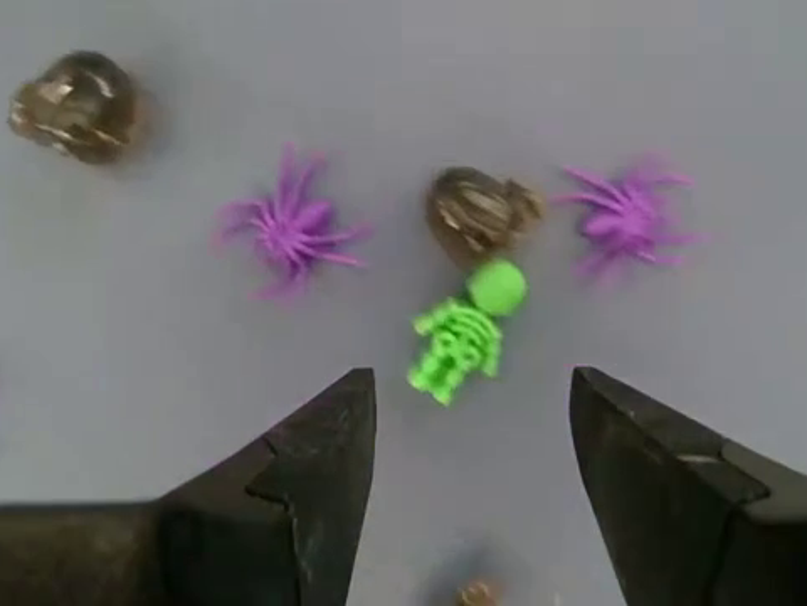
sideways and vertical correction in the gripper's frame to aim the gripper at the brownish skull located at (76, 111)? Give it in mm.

Left 80 millimetres, up 53 millimetres

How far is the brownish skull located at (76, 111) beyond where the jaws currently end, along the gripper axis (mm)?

19 millimetres

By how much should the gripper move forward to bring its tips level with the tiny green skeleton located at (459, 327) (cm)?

1.7 centimetres

